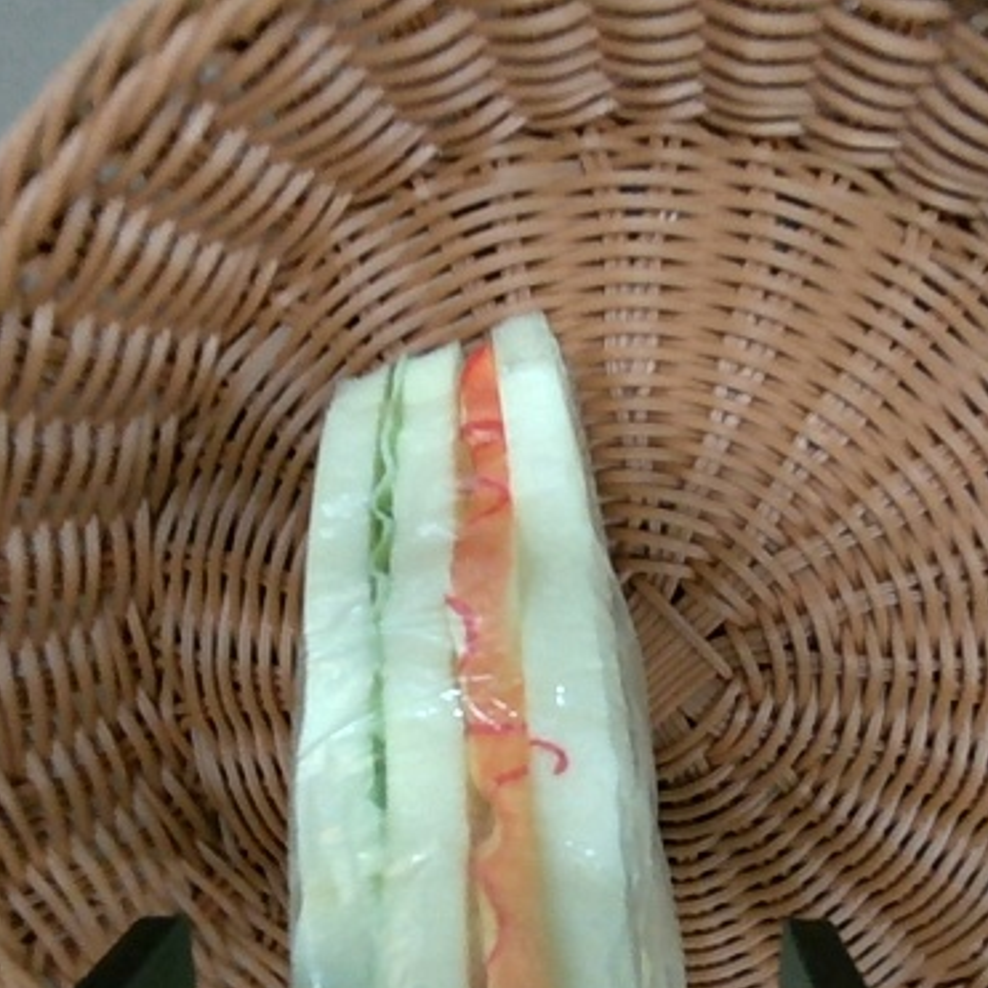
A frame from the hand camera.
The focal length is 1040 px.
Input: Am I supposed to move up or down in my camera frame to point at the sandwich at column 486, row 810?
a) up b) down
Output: a
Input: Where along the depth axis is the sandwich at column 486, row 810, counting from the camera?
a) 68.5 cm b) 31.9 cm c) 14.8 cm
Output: c
